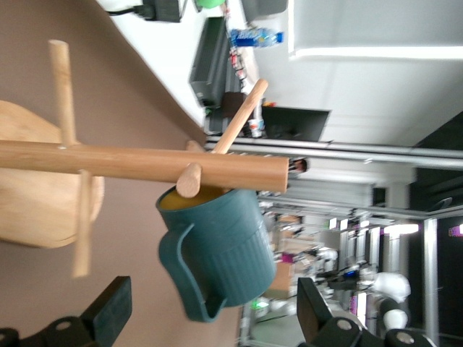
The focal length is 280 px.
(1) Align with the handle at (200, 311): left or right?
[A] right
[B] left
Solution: [B]
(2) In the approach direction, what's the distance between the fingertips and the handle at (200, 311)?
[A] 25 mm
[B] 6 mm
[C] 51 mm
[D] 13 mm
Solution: [A]
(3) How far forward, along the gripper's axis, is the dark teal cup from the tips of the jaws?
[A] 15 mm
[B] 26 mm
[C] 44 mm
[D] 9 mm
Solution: [C]
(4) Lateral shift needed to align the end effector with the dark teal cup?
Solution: 3 mm to the left
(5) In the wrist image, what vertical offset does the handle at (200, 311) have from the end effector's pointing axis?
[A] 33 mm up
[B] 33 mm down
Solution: [B]
